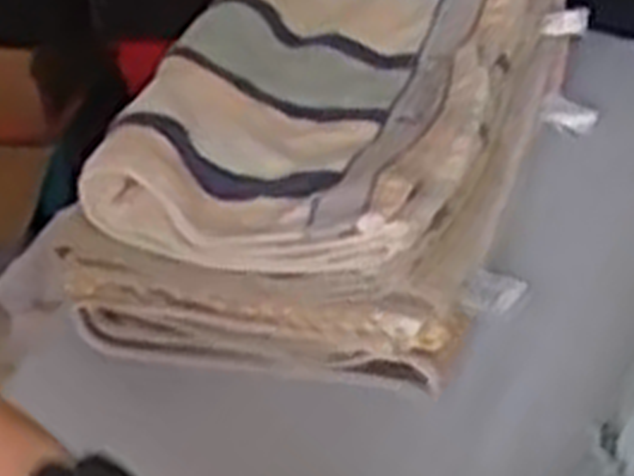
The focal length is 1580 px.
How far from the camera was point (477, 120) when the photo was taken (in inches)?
30.61

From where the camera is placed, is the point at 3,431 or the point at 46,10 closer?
the point at 3,431

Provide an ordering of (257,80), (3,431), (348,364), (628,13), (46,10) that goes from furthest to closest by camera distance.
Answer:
1. (46,10)
2. (628,13)
3. (257,80)
4. (348,364)
5. (3,431)

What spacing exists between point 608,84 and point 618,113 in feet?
0.06

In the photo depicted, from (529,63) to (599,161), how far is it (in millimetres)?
143

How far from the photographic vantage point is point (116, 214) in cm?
73.0

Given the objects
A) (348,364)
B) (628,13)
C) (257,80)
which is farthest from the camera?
(628,13)

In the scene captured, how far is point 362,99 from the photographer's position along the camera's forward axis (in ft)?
2.70

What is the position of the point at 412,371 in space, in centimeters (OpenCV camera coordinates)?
(4.3, 6.1, 71.8)

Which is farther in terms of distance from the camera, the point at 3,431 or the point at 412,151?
the point at 412,151

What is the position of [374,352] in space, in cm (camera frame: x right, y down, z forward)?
(2.6, 5.2, 71.9)

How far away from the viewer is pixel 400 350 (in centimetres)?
71.2

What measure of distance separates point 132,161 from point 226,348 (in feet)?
0.32

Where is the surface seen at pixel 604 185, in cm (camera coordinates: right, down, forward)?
(18.5, -3.4, 101.1)

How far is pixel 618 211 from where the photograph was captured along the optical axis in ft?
3.32

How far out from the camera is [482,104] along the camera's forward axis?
0.79 meters

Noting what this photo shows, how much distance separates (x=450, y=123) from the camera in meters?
0.78

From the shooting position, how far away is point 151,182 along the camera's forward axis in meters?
0.72

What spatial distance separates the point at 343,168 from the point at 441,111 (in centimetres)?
6.8

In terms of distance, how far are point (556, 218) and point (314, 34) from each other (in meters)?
0.25

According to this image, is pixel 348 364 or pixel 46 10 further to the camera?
pixel 46 10

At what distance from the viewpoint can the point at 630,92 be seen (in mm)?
980

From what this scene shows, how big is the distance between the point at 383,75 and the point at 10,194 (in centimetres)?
100.6
